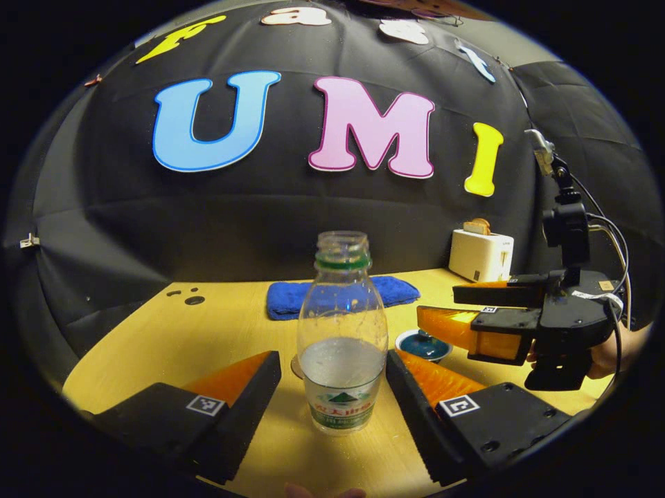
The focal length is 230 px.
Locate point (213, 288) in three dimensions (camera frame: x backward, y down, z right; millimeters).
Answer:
(-494, 111, -299)

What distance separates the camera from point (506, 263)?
54.5 centimetres

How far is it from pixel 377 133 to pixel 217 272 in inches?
22.69

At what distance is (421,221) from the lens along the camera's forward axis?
0.618 m

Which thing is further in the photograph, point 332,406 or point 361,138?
point 361,138

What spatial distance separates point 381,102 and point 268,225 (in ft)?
1.561

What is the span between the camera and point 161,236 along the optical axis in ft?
1.429

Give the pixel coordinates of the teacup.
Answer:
[424, 344]

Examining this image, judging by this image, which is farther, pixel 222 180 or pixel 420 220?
pixel 420 220

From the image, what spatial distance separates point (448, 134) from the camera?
0.542 meters

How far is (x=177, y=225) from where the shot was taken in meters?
0.442

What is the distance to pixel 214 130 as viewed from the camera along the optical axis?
38.7 cm

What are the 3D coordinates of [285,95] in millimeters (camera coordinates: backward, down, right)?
(-403, -419, -112)

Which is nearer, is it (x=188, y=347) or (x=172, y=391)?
(x=172, y=391)

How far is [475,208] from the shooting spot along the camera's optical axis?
25.81 inches

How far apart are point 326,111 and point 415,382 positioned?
575mm

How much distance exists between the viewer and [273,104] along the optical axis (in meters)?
0.405

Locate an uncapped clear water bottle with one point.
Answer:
(342, 345)

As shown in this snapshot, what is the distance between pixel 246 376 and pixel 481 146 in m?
0.895
